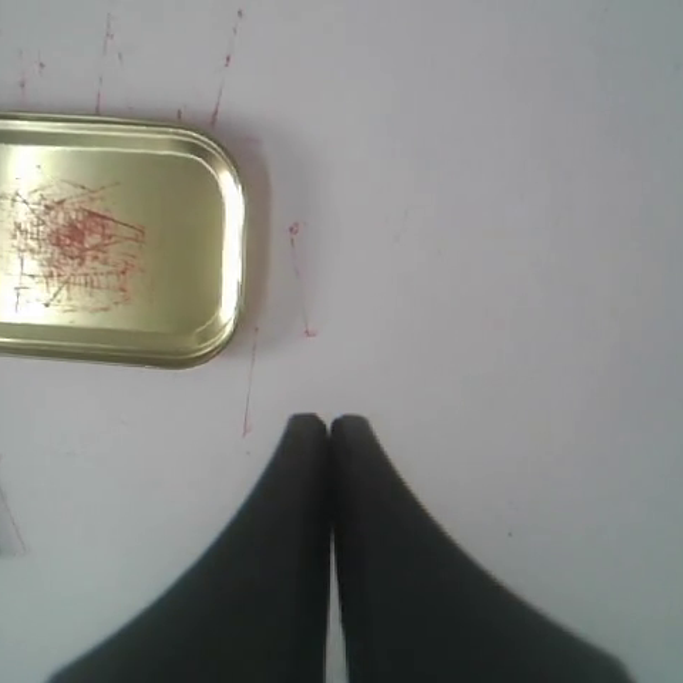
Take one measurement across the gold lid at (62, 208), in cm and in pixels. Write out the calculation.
Real size ≈ 8.9 cm
Opposite edges: (54, 356), (68, 116)
Size in pixels = √((68 - 54)² + (356 - 116)²) = 240 px
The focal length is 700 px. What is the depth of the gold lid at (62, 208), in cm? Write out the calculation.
Distance from the camera = focal length × real size / size in pixels = 700 × 8.9 / 240 = 26.0 cm
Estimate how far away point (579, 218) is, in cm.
24.2
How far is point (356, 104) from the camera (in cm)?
24.8
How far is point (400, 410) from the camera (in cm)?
25.7
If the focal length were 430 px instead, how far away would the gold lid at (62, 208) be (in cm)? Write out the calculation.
Distance from the camera = focal length × real size / size in pixels = 430 × 8.9 / 240 = 15.9 cm
